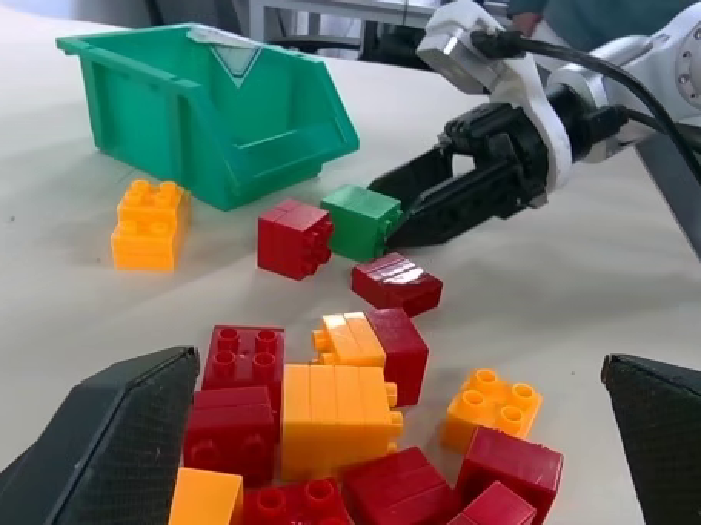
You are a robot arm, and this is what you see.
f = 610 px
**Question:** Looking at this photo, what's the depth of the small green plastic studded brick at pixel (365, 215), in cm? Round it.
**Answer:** 35 centimetres

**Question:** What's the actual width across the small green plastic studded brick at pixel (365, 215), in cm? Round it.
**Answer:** 4 centimetres

